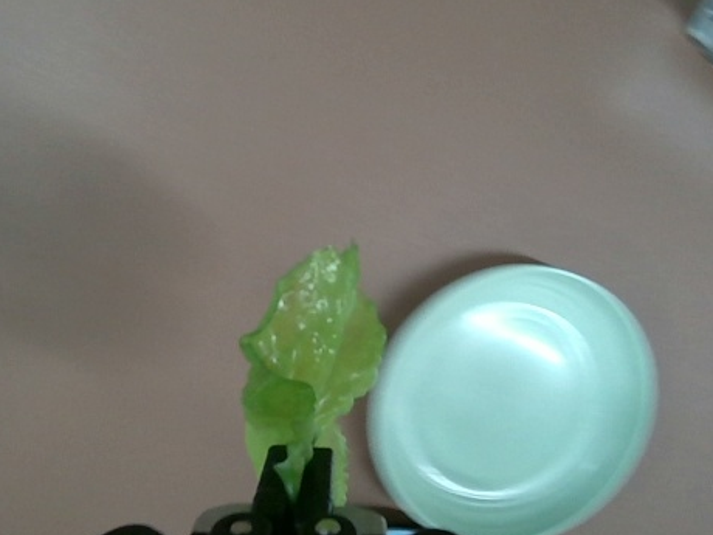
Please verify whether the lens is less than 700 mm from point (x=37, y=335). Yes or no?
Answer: yes
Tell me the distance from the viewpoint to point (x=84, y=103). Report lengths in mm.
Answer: 346
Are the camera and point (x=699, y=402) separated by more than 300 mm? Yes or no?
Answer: yes
